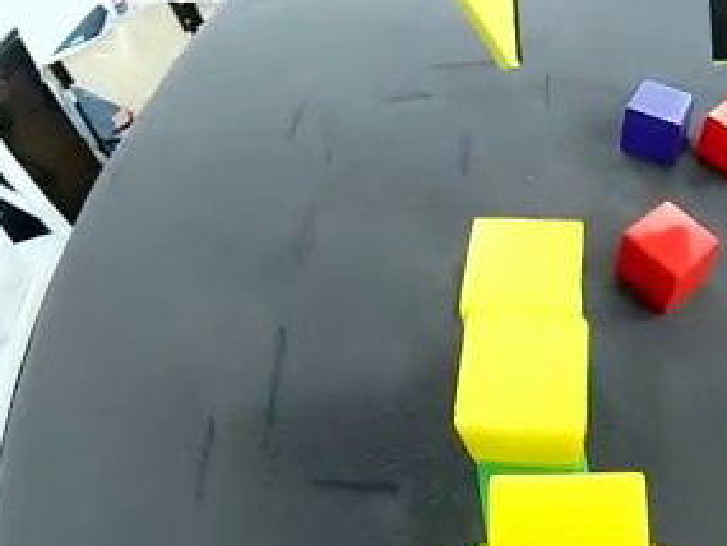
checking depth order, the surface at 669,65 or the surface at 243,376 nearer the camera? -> the surface at 243,376
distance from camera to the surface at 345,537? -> 7.7in
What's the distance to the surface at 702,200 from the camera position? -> 9.1in
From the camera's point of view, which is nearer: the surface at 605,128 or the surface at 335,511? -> the surface at 335,511
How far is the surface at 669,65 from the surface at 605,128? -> 3.4in
